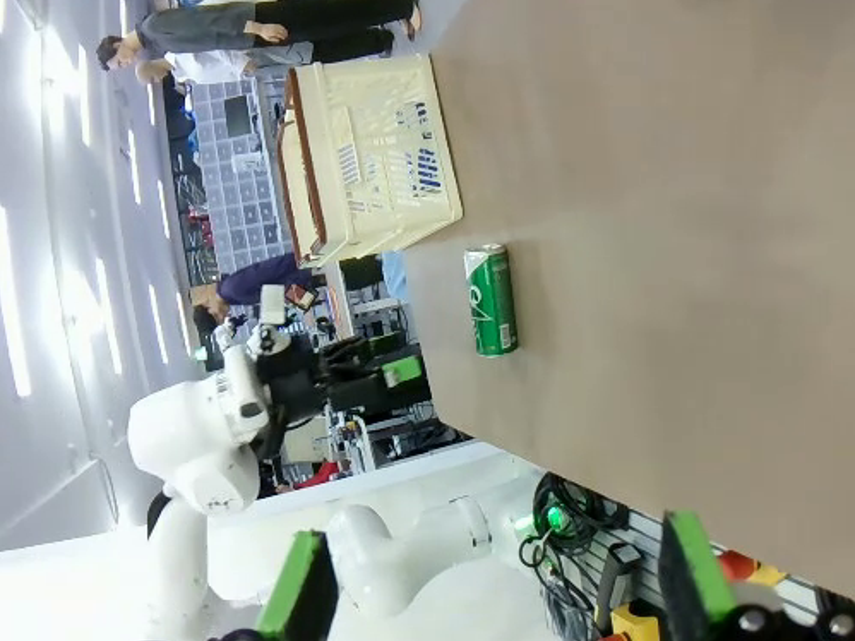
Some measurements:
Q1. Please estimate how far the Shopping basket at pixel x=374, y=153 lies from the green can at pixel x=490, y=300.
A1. Looks like 10.3 inches.

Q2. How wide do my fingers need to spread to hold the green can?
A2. Around 2.0 inches, I'd say.

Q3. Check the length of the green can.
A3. Roughly 5.2 inches at its longest.

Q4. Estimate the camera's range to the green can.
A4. Roughly 28.5 inches from the viewpoint.

